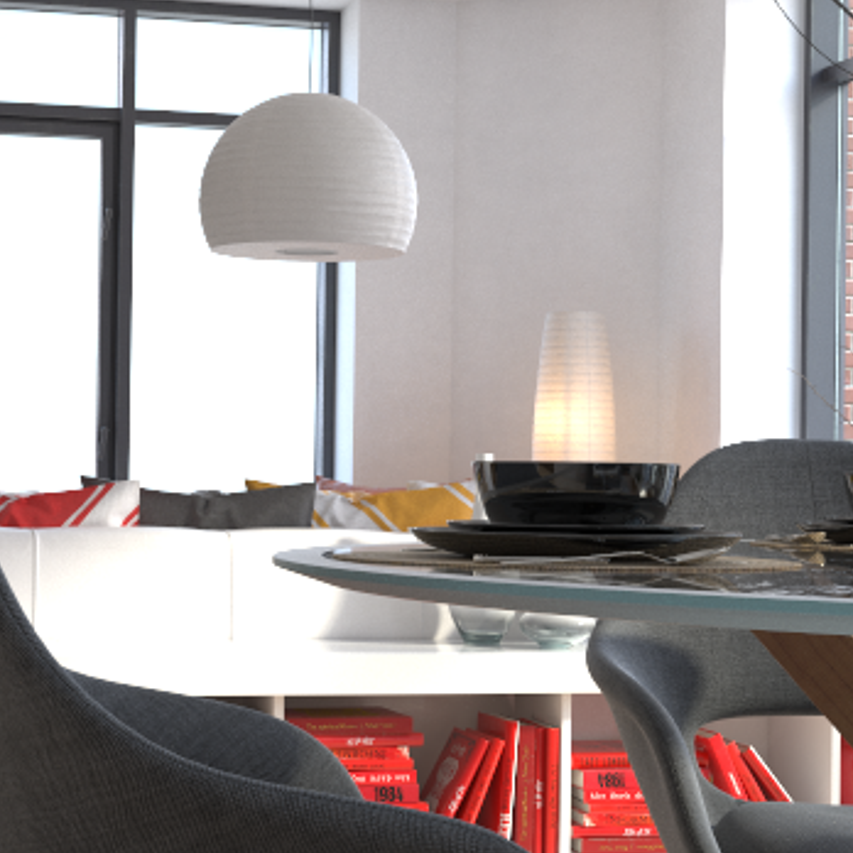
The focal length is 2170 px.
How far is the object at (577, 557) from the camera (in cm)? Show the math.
Endpoints: (383, 557), (721, 553)
Real span ≈ 26.2 cm
Apparent span = √((721 - 383)² + (557 - 553)²) = 338 px
Depth = focal length × real span / apparent span = 2170 × 26.2 / 338 = 168.2 cm
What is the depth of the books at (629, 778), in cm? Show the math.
Endpoints: (573, 782), (708, 780)
Real span ≈ 28.2 cm
Apparent span = √((708 - 573)² + (782 - 780)²) = 135 px
Depth = focal length × real span / apparent span = 2170 × 28.2 / 135 = 453.3 cm
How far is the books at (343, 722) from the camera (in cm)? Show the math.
Endpoints: (286, 722), (413, 722)
Real span ≈ 25.7 cm
Apparent span = 413 - 286 = 127 px
Depth = focal length × real span / apparent span = 2170 × 25.7 / 127 = 439.1 cm
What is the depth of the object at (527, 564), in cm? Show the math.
Endpoints: (324, 555), (786, 564)
Real span ≈ 35.9 cm
Apparent span = √((786 - 324)² + (564 - 555)²) = 462 px
Depth = focal length × real span / apparent span = 2170 × 35.9 / 462 = 168.6 cm
